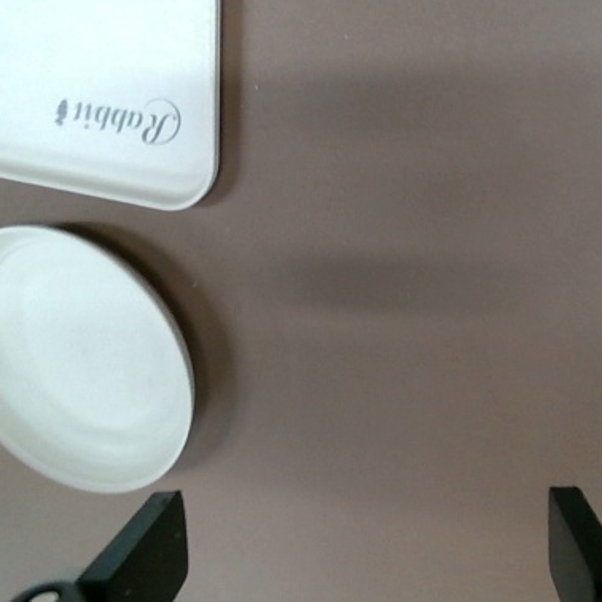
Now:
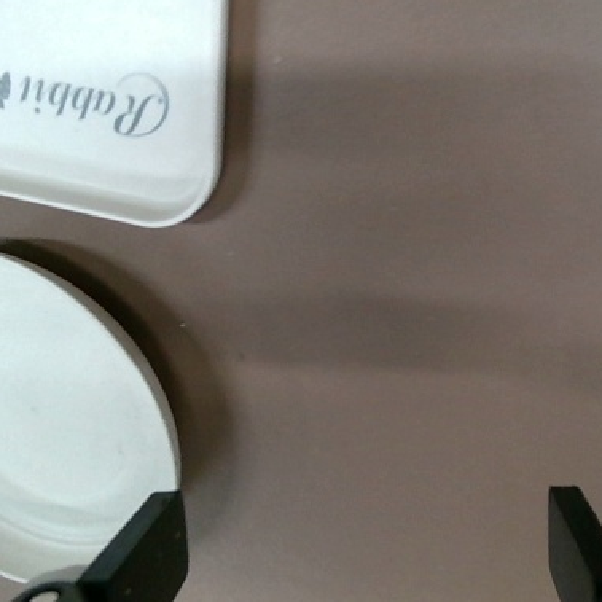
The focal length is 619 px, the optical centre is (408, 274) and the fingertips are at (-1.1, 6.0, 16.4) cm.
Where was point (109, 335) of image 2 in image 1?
[141, 291]
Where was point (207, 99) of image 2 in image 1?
[208, 115]
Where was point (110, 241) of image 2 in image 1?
[139, 221]
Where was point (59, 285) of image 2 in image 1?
[107, 257]
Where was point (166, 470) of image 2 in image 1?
[185, 399]
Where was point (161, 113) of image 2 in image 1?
[175, 127]
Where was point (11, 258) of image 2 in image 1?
[71, 236]
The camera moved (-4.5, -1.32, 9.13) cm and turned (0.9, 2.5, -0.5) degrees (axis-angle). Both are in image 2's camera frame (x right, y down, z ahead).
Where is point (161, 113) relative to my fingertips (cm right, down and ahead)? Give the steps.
Match in image 1: (175, 127)
Lens distortion: small, but the parallax is too slight for a reliable depth
Depth by eye ~ 25.9 cm
Right of the camera = (x - centre x) * depth / focal length = (161 - 408) * 25.9 / 619 = -10.3 cm
Down from the camera = (y - centre y) * depth / focal length = (113 - 274) * 25.9 / 619 = -6.7 cm
From the fingertips = (right, down, depth) - fingertips = (-10.3, -6.7, 25.9) - (-1.1, 6.0, 16.4) = (-9.2, -12.7, 9.5) cm
Is that point where the fingertips would close? no
